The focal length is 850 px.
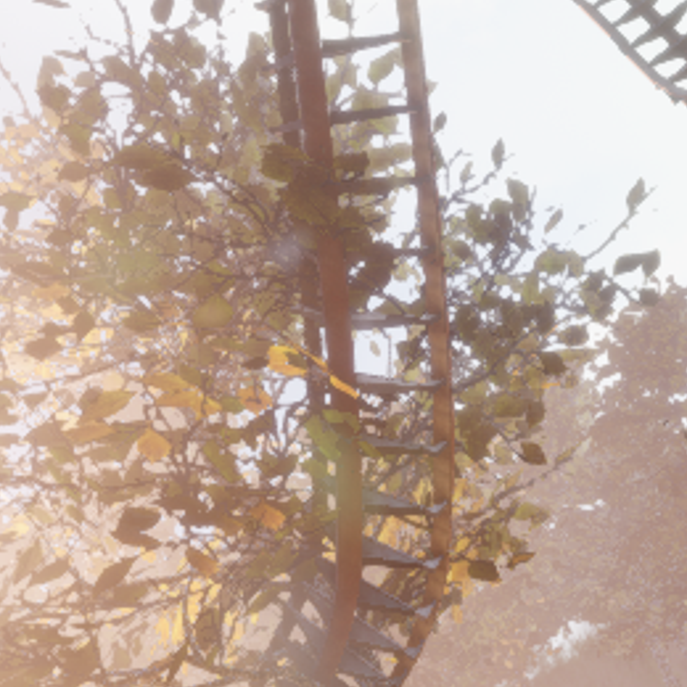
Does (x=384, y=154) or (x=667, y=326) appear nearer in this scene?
(x=384, y=154)

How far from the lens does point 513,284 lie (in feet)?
47.7

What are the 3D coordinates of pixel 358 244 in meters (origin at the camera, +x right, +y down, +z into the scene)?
(0.21, -1.35, 10.90)

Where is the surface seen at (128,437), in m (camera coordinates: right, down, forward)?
(-2.41, 0.98, 9.89)

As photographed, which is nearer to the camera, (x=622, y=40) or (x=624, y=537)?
(x=622, y=40)

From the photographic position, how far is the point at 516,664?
260ft

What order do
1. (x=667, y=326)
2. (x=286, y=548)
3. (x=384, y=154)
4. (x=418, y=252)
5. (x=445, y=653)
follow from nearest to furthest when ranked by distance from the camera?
(x=418, y=252) < (x=286, y=548) < (x=384, y=154) < (x=445, y=653) < (x=667, y=326)

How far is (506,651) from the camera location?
7791 cm

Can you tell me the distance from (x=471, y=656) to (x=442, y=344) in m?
46.3

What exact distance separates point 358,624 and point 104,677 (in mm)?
4006

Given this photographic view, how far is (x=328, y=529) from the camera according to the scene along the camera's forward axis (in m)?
13.0

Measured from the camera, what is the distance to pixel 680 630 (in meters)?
79.8

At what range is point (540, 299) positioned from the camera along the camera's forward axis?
16.3 m

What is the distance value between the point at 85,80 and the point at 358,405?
1315 centimetres

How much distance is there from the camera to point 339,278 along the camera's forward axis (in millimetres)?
10917

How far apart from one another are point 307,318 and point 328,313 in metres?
1.52

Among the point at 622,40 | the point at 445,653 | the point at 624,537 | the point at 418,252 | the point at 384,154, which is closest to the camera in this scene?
the point at 418,252

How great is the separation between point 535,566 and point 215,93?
2299 inches

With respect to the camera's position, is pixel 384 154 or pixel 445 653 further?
pixel 445 653

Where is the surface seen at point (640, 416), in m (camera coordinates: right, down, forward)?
(22.29, 5.02, 63.14)

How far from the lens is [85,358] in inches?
859

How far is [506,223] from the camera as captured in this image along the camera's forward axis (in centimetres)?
1354

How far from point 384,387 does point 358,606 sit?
372cm
